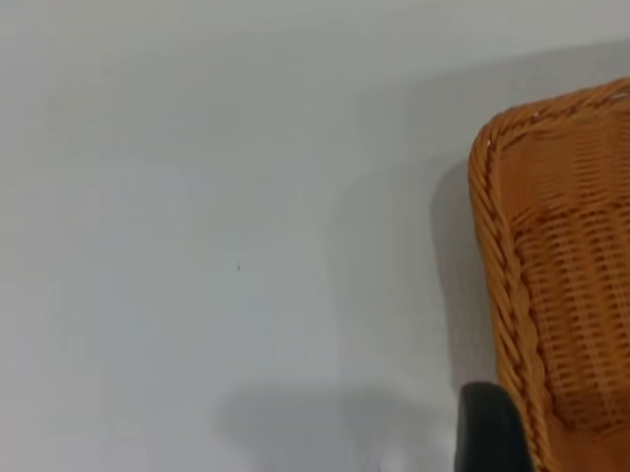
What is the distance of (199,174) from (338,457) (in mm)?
187

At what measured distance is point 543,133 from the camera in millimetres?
402

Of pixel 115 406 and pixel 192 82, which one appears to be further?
pixel 192 82

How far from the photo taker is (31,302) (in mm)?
463

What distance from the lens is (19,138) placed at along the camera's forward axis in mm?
493

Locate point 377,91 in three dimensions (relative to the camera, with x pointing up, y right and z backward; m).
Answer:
(0.091, 0.039, -0.492)

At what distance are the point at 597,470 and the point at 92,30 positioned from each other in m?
0.479

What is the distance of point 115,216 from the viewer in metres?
0.475

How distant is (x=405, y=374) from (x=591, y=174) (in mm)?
154

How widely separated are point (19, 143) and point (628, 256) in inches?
14.47

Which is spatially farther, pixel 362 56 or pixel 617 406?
pixel 362 56

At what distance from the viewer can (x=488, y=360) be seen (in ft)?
1.451

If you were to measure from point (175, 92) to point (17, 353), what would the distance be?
182mm

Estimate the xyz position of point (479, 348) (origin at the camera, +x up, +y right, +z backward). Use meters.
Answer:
(-0.065, 0.095, -0.444)

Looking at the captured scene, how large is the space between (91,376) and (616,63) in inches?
14.55

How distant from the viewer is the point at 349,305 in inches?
17.90

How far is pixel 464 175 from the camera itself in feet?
1.554

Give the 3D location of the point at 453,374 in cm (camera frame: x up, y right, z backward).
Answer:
(-7.9, 7.9, -44.1)

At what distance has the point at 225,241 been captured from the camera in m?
0.468

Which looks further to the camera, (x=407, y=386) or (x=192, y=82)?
(x=192, y=82)

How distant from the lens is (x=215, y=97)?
49.5cm
